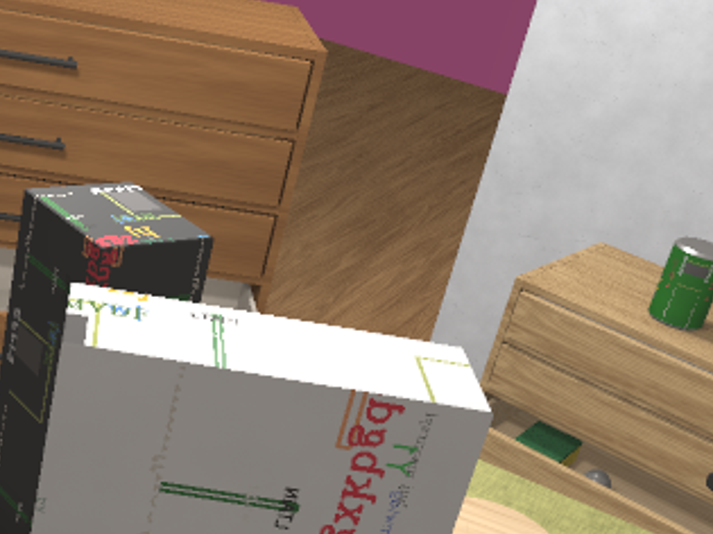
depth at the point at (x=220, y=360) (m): 0.45
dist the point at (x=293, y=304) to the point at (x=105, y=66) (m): 0.92
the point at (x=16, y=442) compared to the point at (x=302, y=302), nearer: point at (x=16, y=442)
